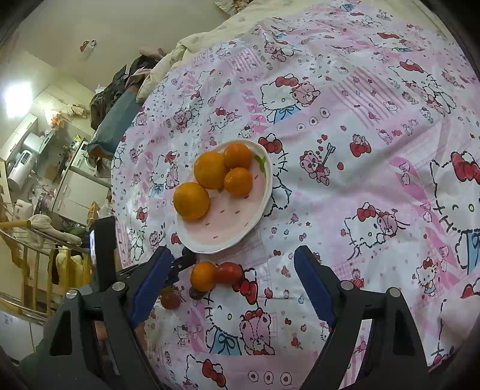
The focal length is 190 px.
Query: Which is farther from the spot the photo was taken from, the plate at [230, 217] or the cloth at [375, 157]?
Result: plate
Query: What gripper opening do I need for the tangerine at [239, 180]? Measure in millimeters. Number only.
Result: 42
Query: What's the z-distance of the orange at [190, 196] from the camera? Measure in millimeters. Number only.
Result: 286
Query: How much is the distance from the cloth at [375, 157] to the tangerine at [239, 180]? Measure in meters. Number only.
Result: 0.188
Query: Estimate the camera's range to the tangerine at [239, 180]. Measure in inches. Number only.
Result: 10.3
